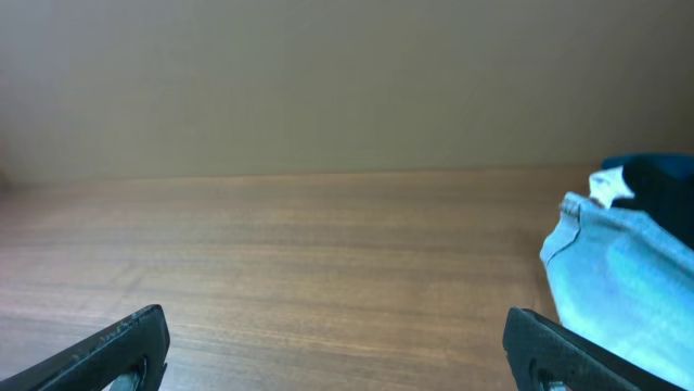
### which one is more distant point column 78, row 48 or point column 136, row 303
Point column 78, row 48.

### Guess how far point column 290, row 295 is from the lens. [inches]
14.7 inches.

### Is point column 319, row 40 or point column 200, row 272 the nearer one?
Point column 200, row 272.

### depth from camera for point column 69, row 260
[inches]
19.5 inches.

